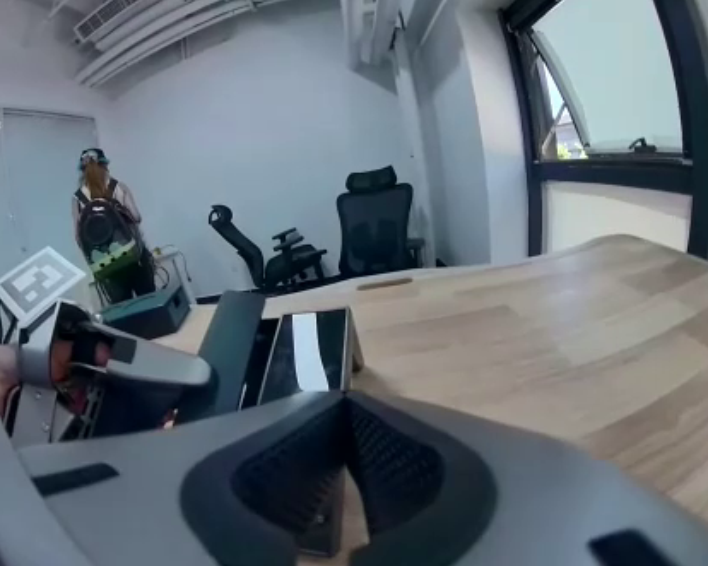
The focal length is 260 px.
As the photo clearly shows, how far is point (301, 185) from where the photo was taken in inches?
84.23

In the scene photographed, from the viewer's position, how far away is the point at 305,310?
1.554 ft

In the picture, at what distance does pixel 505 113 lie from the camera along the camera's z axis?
1.028 meters

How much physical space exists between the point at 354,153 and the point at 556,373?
2193 millimetres

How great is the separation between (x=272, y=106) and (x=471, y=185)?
69.37 inches

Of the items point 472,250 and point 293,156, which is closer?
point 472,250

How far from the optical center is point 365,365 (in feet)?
0.995

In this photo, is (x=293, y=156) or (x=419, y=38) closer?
(x=419, y=38)

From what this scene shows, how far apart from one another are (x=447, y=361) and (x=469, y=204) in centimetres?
141.9

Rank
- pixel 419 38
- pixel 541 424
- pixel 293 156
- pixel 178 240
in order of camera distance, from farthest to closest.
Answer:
pixel 178 240, pixel 293 156, pixel 419 38, pixel 541 424

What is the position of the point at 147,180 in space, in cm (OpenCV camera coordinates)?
(-209.5, -102.1, 207.4)

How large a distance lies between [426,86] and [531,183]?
3.659ft

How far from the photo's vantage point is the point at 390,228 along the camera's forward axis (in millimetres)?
1495

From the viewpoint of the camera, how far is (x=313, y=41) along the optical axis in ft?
5.516

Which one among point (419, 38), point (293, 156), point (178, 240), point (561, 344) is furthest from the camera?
point (178, 240)

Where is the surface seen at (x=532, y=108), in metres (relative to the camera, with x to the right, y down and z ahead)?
(0.889, -0.841, 0.968)

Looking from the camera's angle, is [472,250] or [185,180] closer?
[472,250]

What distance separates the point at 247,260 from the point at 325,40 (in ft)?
6.615

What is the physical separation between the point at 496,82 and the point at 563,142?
18.44 inches

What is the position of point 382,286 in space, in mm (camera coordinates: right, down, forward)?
(56, 7, 513)

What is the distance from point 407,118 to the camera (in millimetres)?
1589

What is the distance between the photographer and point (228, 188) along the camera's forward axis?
84.12 inches

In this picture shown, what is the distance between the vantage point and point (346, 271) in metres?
1.639
